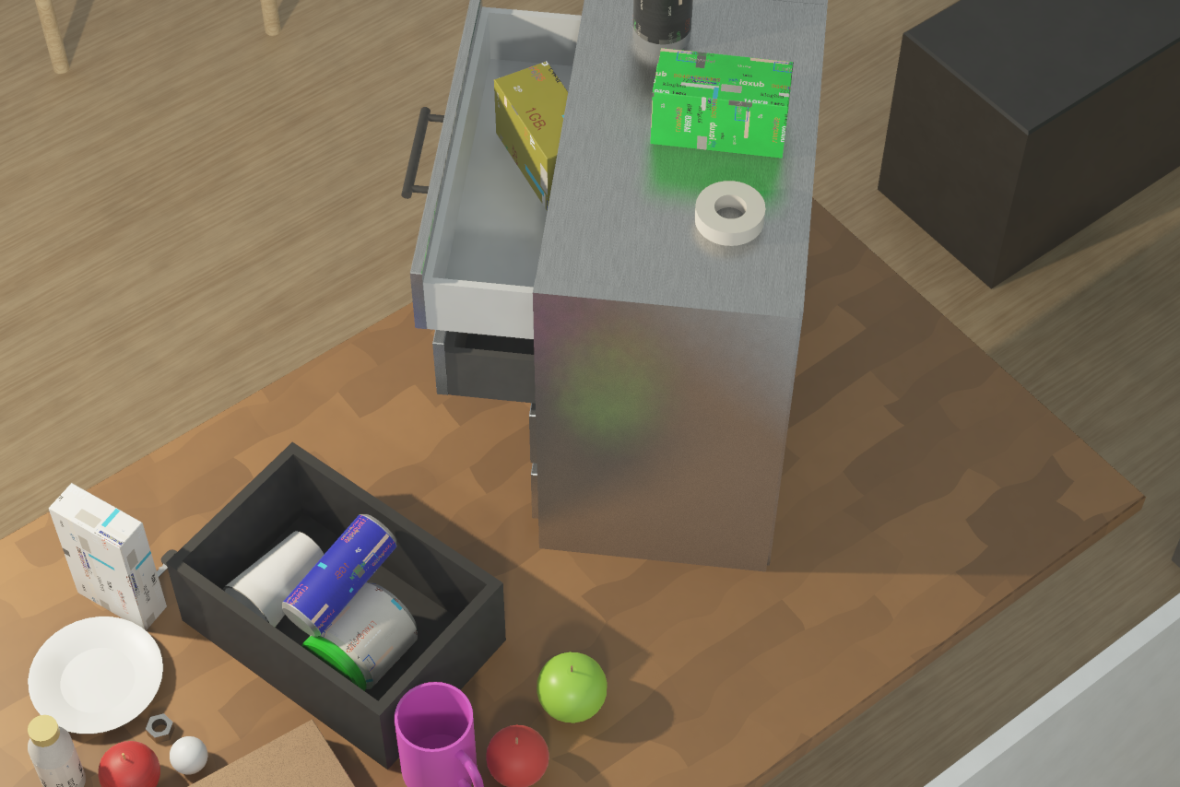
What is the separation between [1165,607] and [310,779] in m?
0.89

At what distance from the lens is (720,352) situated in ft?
7.07

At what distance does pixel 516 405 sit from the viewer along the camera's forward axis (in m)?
2.60

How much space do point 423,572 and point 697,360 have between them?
43.6 cm

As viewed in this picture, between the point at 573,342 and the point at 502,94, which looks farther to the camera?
the point at 502,94

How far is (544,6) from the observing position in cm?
398.1

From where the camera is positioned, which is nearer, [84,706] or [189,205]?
[84,706]

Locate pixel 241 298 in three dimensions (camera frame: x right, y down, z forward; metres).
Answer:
(-0.570, -0.156, 3.569)

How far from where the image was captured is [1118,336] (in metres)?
3.53

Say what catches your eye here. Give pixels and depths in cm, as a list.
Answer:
- ball (188, 755): 228.3 cm
- plate (95, 675): 237.8 cm

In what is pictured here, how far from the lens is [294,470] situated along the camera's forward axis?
2.44 m

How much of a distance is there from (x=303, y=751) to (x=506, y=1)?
2030 mm

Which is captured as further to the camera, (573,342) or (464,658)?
(464,658)

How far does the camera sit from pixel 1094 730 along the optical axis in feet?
7.50

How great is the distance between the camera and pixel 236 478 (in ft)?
8.33

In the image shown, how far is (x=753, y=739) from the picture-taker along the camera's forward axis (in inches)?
92.11

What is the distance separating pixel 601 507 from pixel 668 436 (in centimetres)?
16.2

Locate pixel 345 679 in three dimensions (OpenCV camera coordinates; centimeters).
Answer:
(-25.1, 29.4, 224.4)
